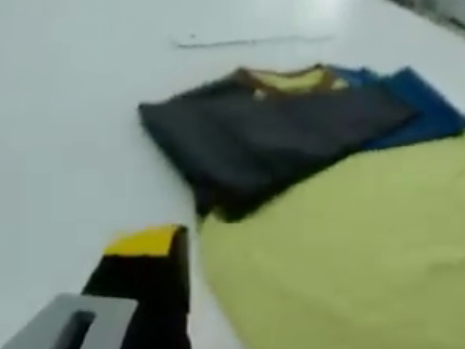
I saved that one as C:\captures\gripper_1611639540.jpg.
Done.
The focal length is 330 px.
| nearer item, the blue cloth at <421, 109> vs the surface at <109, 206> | The surface at <109, 206>. |
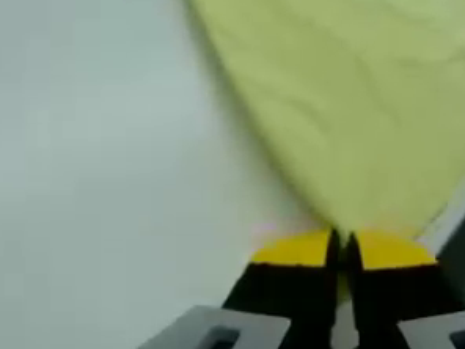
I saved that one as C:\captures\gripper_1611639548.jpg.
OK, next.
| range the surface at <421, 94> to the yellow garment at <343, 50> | 62 millimetres. |
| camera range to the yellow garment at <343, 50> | 167 millimetres. |
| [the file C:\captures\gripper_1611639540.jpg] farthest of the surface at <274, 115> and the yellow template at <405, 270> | The surface at <274, 115>. |
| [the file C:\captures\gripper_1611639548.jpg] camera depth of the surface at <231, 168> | 139 millimetres. |
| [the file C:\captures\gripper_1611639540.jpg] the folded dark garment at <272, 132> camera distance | 296 millimetres. |
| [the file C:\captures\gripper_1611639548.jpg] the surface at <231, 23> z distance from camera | 150 millimetres. |
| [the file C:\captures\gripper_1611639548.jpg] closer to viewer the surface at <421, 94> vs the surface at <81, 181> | The surface at <81, 181>. |
